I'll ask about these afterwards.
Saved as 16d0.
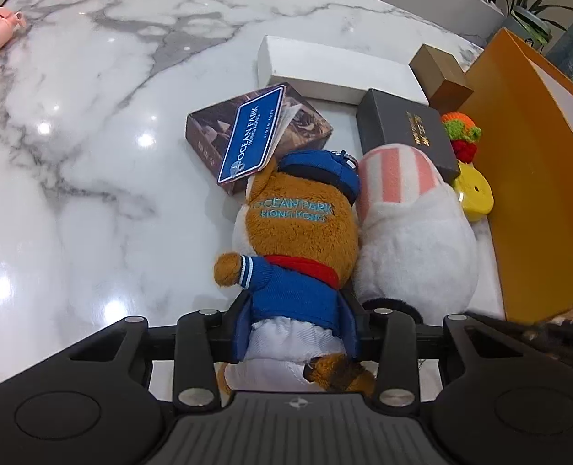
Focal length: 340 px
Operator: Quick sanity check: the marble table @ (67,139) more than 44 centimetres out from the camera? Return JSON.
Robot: {"result": false}
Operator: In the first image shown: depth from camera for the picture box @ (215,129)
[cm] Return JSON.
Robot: {"result_cm": 19.4}
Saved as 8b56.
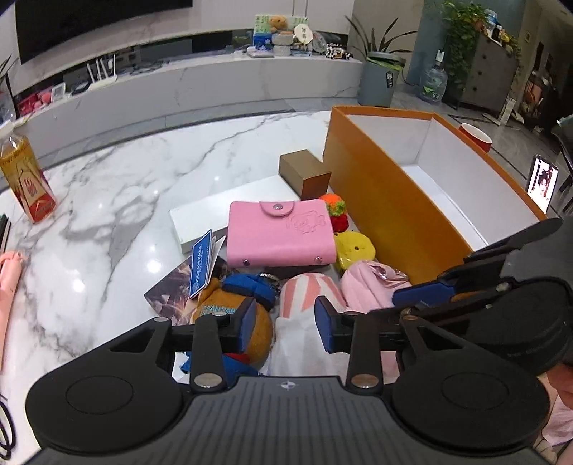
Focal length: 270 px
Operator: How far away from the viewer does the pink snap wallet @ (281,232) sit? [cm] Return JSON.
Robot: {"result_cm": 24.5}
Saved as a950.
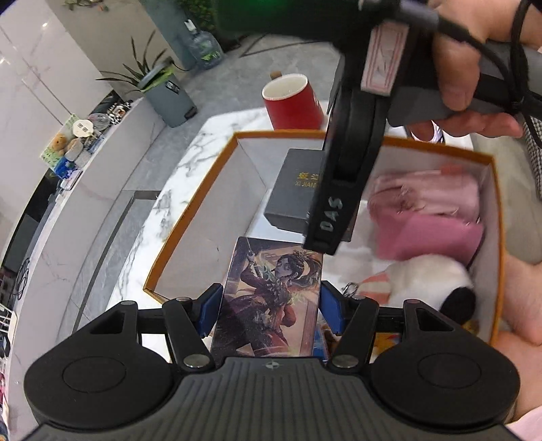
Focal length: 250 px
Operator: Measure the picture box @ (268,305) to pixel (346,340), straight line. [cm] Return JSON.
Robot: {"result_cm": 5.8}
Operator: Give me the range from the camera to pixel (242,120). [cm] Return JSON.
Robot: {"result_cm": 47.6}
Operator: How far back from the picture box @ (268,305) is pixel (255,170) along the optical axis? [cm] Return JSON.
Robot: {"result_cm": 18.5}
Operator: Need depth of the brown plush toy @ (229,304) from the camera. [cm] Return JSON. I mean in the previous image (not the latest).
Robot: {"result_cm": 18.8}
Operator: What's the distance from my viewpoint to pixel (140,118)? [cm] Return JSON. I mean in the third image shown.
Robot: {"result_cm": 131.0}
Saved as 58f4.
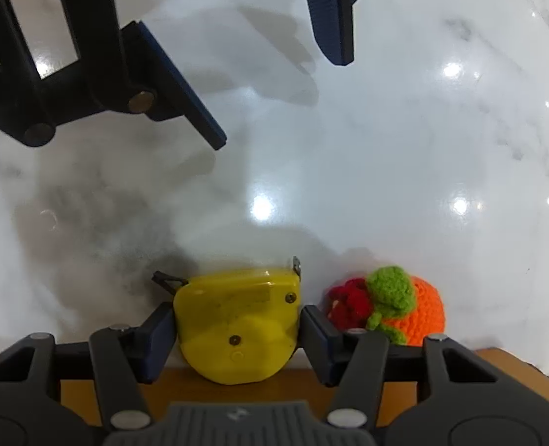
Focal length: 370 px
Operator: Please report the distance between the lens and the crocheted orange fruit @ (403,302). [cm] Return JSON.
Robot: {"result_cm": 14.0}
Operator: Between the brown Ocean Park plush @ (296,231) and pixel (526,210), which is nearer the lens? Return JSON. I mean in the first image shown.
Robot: {"result": "brown Ocean Park plush @ (296,231)"}
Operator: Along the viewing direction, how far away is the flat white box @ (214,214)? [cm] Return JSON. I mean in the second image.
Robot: {"result_cm": 28.8}
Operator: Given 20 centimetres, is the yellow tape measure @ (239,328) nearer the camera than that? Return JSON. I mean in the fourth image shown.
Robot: {"result": true}
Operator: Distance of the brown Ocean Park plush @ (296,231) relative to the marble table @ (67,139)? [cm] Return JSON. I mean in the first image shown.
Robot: {"result_cm": 17.0}
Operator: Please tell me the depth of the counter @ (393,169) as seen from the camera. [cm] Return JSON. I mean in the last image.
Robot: {"result_cm": 17.2}
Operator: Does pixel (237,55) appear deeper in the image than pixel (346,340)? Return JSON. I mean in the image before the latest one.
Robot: {"result": true}
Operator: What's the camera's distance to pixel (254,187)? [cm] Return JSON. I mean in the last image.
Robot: {"result_cm": 16.3}
